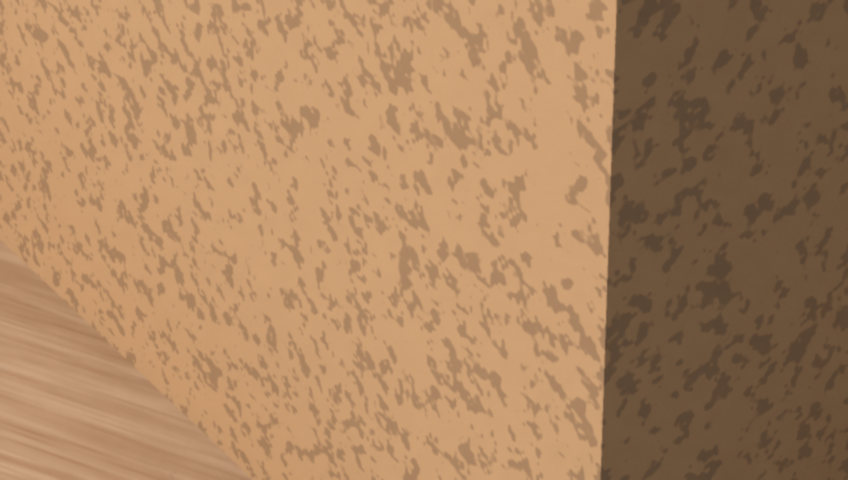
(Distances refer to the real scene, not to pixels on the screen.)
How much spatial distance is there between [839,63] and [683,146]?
0.031 metres

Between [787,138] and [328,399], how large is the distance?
118 mm

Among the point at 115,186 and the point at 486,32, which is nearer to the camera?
the point at 486,32

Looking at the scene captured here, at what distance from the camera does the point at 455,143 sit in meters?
0.368

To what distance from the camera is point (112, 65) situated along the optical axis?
465 millimetres

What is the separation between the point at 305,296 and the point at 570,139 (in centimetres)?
10.3

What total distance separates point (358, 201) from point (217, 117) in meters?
0.046

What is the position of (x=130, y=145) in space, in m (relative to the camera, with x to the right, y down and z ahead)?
(-0.059, -0.019, 0.472)

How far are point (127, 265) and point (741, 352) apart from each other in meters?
0.165

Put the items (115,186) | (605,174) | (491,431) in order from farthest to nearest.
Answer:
1. (115,186)
2. (491,431)
3. (605,174)

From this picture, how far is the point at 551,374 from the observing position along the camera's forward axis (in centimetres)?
36.9

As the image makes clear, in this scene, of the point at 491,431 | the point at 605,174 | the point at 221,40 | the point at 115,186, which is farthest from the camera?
the point at 115,186

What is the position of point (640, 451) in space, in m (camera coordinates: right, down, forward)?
(0.034, 0.033, 0.371)

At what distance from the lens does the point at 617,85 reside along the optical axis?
328 mm

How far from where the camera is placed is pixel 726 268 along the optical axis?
0.363 metres

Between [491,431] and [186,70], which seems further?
[186,70]

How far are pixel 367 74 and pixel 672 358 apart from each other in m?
0.068

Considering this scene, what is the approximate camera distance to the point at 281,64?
0.406 meters

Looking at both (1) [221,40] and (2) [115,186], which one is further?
(2) [115,186]

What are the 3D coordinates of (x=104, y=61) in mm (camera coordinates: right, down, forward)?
(-63, -35, 468)

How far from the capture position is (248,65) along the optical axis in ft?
1.367

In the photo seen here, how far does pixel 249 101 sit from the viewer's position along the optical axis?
42.1 centimetres

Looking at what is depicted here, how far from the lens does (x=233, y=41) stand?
418 mm
